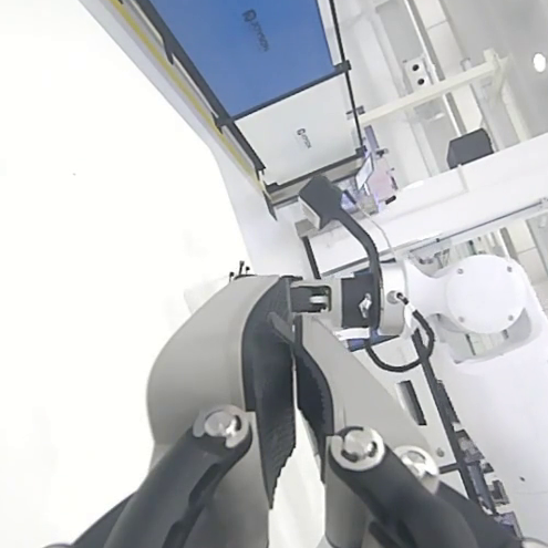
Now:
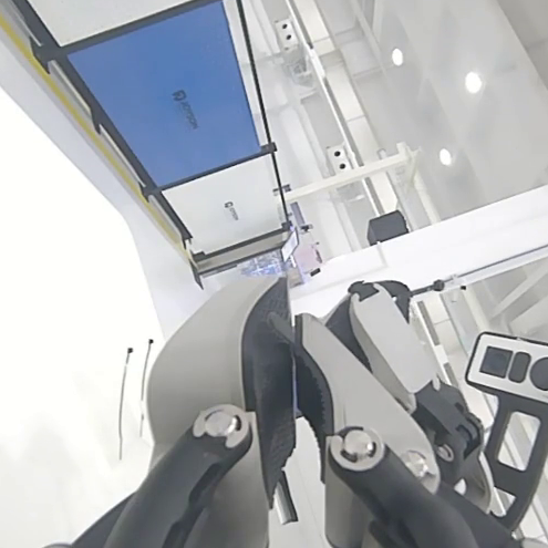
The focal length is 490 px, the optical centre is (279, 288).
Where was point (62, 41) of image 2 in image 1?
out of view
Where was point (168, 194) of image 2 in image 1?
[241, 123]
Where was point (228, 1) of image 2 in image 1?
out of view
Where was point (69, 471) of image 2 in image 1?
hidden
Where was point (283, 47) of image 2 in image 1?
out of view
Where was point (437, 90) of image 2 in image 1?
out of view
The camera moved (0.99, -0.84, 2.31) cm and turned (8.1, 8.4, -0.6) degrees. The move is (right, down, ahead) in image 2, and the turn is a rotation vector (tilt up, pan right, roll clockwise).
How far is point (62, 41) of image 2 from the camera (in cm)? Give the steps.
In image 1: out of view, so can't triangulate
Depth ~ 188.6 cm
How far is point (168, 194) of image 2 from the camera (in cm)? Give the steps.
In image 1: (241, 123)
Lens distortion: small
Without the rotation = (241, 123) rotated by (-8.1, -8.4, 0.6) degrees = (171, 194)
Shift in x = 171 - 168 = 3 px, too small to triangulate
Depth ~ 284.7 cm
